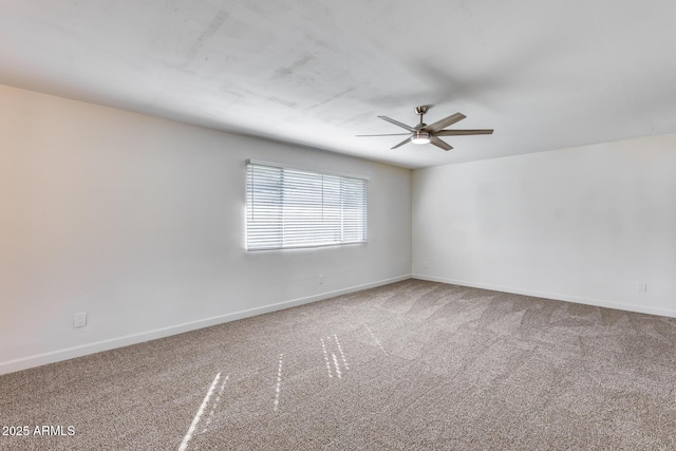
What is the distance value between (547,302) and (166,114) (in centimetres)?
568

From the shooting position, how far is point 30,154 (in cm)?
267

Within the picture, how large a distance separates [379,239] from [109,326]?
13.9 feet

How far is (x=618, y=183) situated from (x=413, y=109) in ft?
11.4

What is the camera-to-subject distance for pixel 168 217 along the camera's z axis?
11.1 ft

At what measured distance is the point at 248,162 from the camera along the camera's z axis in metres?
3.99

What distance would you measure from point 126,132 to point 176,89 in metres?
0.95

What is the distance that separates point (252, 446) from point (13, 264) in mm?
2595

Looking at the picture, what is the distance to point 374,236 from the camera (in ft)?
19.0

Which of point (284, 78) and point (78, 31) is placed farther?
point (284, 78)

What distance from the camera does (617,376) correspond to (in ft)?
8.05

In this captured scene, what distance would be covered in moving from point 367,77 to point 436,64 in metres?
0.52

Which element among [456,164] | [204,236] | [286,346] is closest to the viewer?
[286,346]

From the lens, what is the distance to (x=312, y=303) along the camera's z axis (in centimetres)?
465

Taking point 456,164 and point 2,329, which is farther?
point 456,164

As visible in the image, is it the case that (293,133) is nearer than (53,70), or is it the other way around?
(53,70)

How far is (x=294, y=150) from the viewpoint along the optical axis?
14.8 ft

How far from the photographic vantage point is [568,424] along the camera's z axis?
74.4 inches

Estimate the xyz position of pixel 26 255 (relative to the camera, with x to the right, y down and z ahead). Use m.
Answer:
(-2.68, 0.26, 2.65)

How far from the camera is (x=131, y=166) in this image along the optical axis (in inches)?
124

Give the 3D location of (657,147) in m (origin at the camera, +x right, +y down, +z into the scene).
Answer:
(4.21, -1.03, 4.04)

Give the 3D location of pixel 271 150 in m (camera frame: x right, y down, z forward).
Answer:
(-0.92, -1.04, 4.26)

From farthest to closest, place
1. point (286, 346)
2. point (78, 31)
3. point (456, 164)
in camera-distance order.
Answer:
point (456, 164) > point (286, 346) > point (78, 31)
